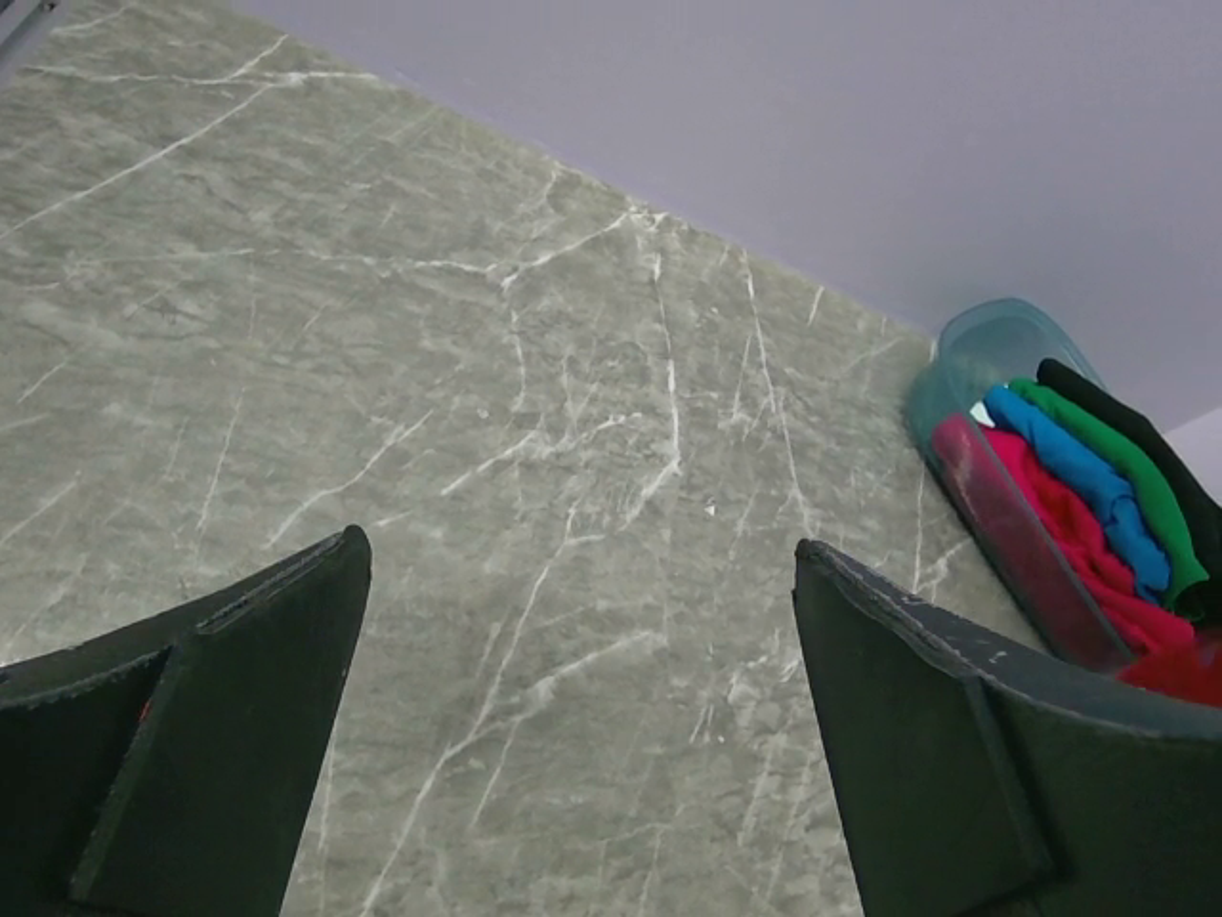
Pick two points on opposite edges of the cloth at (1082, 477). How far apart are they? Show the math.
True size ≈ 19.7 cm
Edges: (1007, 388), (1169, 581)
Apparent size = √((1169 - 1007)² + (581 - 388)²) = 252 px
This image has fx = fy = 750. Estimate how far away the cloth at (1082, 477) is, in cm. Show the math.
Distance from the camera = focal length × true size / apparent size = 750 × 19.7 / 252 = 58.6 cm
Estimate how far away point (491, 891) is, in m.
0.37
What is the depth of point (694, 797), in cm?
43.9
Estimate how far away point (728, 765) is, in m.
0.46
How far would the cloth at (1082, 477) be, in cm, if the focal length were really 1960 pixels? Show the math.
Distance from the camera = focal length × true size / apparent size = 1960 × 19.7 / 252 = 153.2 cm
